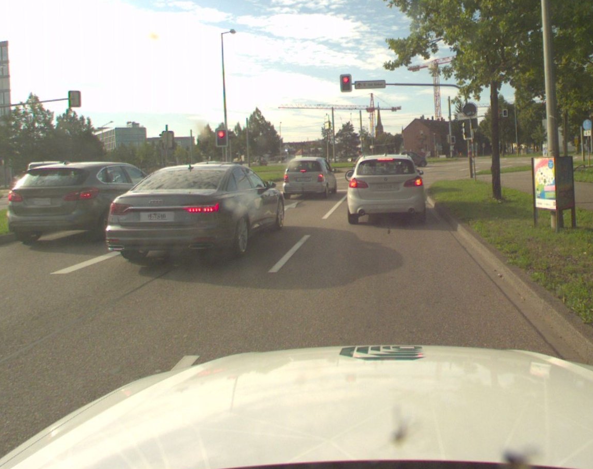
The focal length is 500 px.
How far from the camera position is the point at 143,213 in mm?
7491

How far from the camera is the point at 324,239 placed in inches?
374

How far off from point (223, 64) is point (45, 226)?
24.2 meters

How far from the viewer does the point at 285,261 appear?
774 cm

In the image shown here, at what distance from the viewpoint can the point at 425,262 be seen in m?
7.04

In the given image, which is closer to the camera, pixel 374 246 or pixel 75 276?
pixel 75 276

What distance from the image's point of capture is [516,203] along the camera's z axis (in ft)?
39.0

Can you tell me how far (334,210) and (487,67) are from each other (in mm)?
5849

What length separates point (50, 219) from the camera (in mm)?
10326

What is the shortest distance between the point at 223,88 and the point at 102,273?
26.5 metres

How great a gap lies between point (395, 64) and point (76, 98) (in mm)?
23752

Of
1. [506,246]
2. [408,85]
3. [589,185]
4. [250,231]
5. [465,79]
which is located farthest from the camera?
[408,85]

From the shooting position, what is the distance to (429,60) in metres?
14.9

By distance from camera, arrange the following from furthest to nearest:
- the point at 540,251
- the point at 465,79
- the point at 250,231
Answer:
1. the point at 465,79
2. the point at 250,231
3. the point at 540,251

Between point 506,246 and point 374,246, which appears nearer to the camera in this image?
point 506,246

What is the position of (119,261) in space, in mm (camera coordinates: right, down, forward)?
(-2350, 313, 7535)

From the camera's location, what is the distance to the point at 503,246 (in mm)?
6911

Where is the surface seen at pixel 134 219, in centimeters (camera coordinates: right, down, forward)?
(-214, -24, 740)

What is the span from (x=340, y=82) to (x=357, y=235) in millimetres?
19475

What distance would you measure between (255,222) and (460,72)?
606cm

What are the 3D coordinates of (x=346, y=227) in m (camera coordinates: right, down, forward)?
(1.15, -0.16, 11.06)

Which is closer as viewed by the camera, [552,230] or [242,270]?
[242,270]

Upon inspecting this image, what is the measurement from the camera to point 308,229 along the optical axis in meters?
11.1
